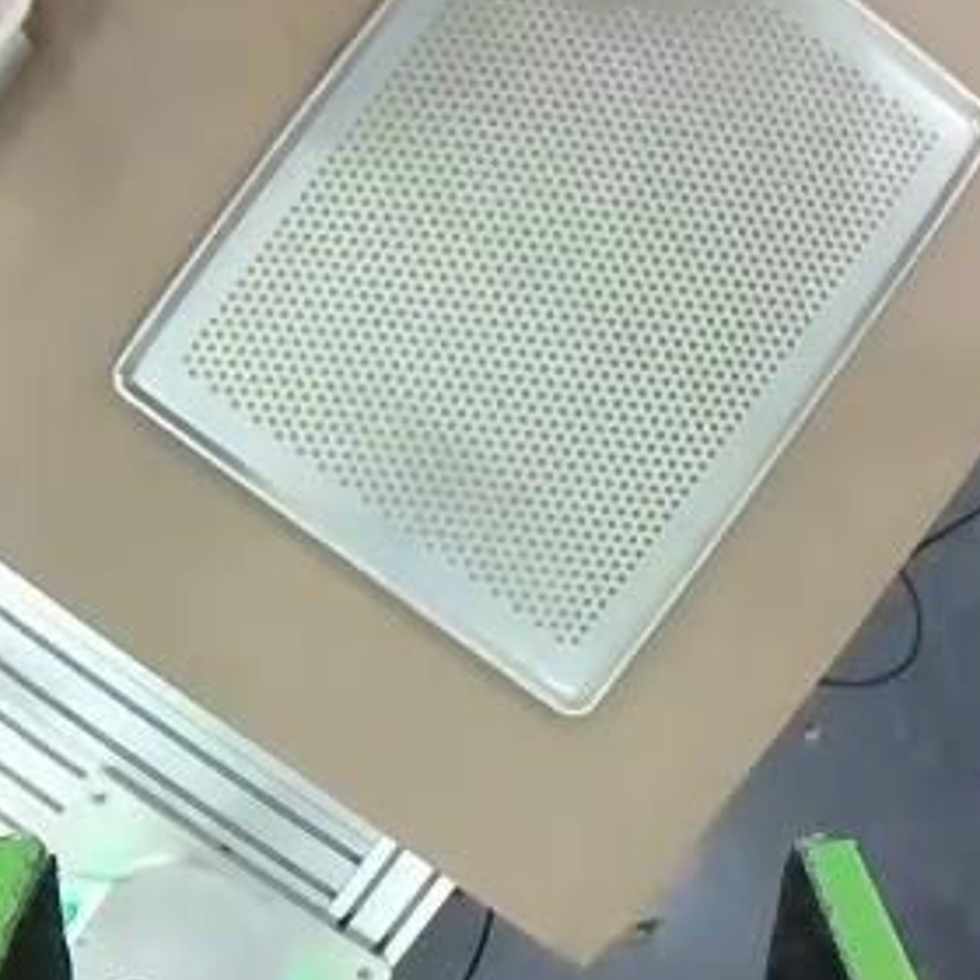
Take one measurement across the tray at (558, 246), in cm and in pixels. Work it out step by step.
Real span: about 30.7 cm
Edge pixels: (327, 77), (799, 427)
Span in the image = sqrt((799 - 327)^2 + (427 - 77)^2) = 588 px
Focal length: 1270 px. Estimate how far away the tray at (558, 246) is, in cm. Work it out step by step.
Depth = focal length * real span / span in the image = 1270 * 30.7 / 588 = 66.3 cm
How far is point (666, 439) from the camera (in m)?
0.65
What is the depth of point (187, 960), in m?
0.71
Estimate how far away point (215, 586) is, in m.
0.66
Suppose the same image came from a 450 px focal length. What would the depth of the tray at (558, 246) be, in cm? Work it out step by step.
Depth = focal length * real span / span in the image = 450 * 30.7 / 588 = 23.5 cm
